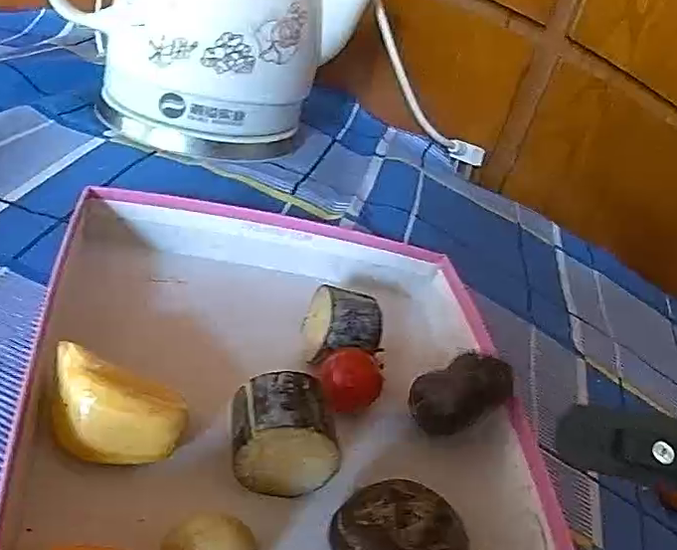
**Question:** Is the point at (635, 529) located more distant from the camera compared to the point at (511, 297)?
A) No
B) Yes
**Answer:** A)

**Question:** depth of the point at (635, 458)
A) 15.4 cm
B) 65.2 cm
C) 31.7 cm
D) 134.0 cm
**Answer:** A)

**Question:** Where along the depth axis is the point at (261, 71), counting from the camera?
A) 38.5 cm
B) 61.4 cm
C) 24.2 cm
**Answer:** A)

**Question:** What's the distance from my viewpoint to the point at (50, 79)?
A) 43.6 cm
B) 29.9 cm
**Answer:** A)

